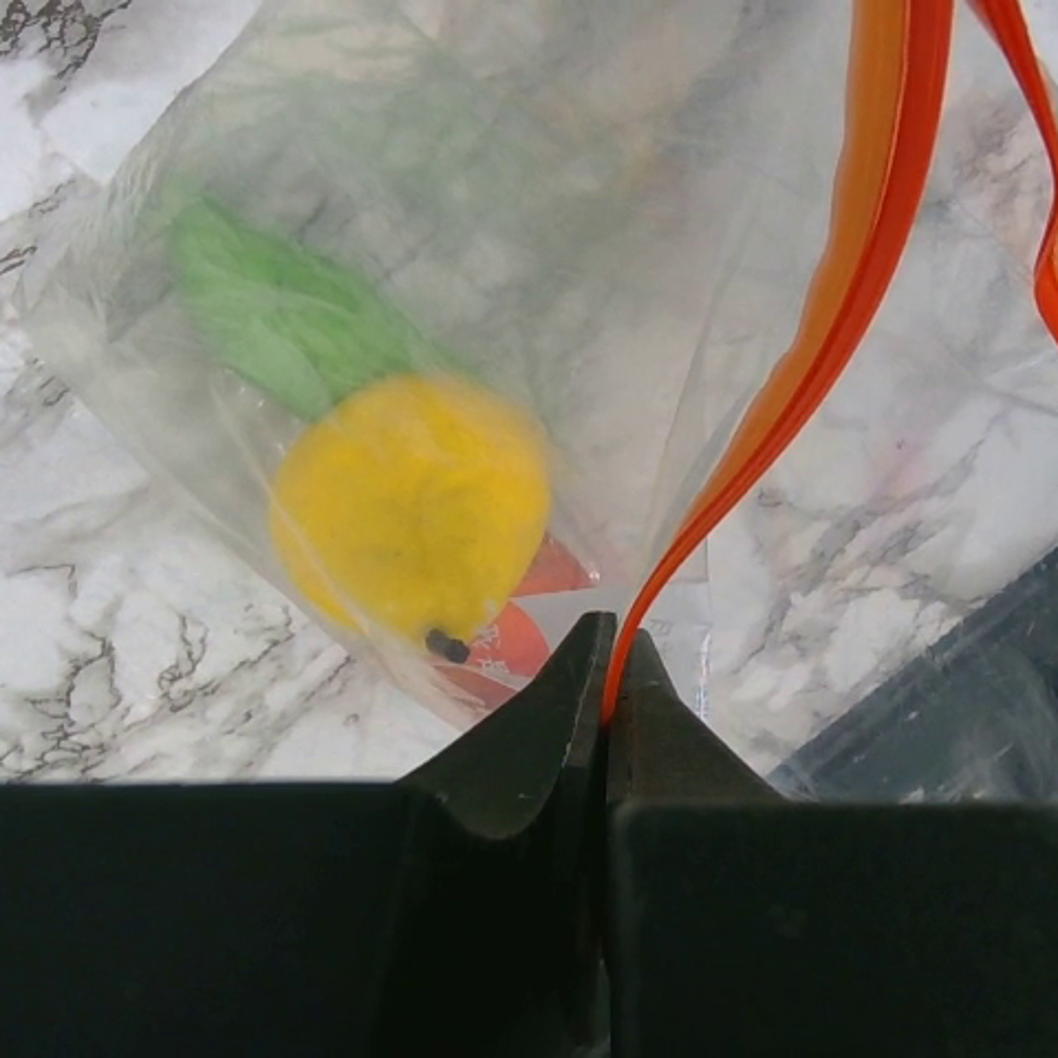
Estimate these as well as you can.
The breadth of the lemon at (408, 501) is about 8.4 cm.
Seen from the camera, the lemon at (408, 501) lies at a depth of 27.6 cm.
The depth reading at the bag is 29.4 cm.
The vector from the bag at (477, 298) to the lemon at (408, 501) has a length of 7.4 cm.
